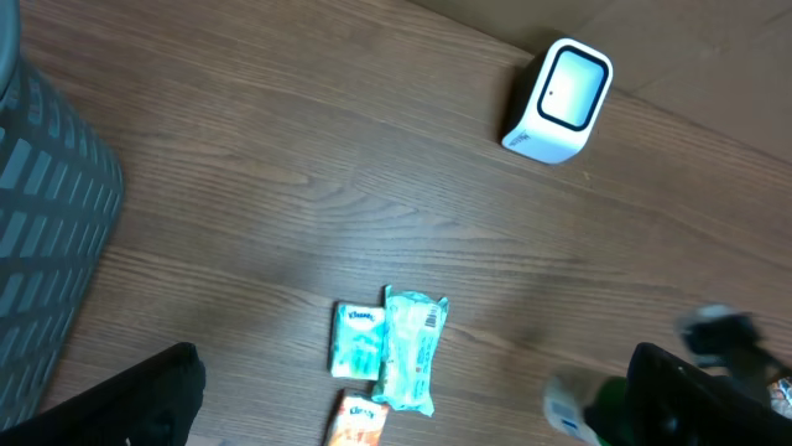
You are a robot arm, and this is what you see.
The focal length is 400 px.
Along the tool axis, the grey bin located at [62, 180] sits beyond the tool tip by 17.7 cm.
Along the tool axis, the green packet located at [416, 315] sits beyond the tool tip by 28.4 cm.
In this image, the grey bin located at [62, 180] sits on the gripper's left.
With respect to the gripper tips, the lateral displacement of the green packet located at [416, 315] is 2.1 cm to the right.
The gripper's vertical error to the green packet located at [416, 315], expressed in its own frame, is 21.3 cm down.
